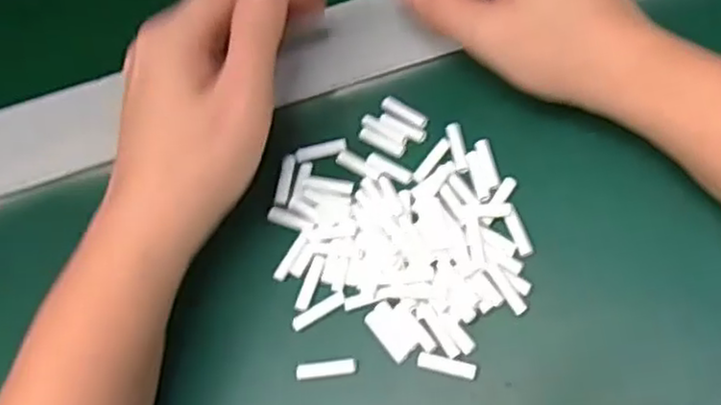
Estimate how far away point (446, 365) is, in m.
0.27
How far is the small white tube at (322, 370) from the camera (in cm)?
27.2
